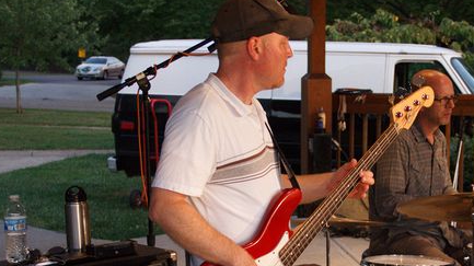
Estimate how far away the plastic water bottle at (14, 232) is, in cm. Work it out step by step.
Opposite edges: (14, 194), (16, 263)
Real size parallel to the image plane ≈ 34.4 cm
Size in pixels = √((16 − 14)² + (263 − 194)²) = 69 px
Focal length ≈ 820 px
Distance from the camera = focal length × real size / size in pixels = 820 × 34.4 / 69 = 408.8 cm
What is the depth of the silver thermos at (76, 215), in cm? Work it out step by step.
Opposite edges: (75, 185), (79, 254)
Real size parallel to the image plane ≈ 30.3 cm
Size in pixels = √((79 − 75)² + (254 − 185)²) = 69 px
Distance from the camera = focal length × real size / size in pixels = 820 × 30.3 / 69 = 360.1 cm
